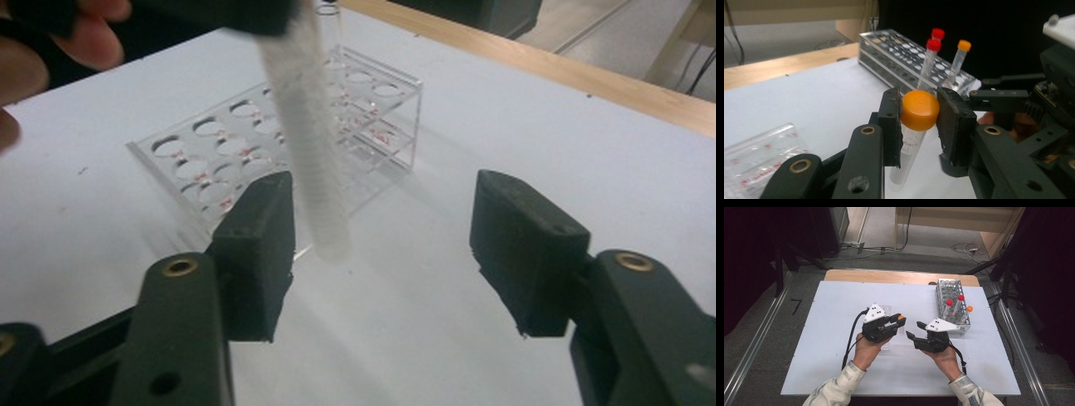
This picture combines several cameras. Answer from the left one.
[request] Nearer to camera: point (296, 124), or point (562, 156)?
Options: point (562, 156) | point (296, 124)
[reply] point (296, 124)
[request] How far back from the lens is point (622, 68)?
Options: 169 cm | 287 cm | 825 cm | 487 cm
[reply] 169 cm
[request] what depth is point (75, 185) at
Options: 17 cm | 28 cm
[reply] 28 cm
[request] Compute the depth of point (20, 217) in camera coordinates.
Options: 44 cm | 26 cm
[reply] 26 cm
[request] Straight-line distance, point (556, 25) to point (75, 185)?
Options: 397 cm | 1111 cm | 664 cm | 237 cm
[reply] 237 cm
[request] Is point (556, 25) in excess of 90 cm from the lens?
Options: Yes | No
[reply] Yes
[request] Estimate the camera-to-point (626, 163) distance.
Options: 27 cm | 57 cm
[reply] 27 cm
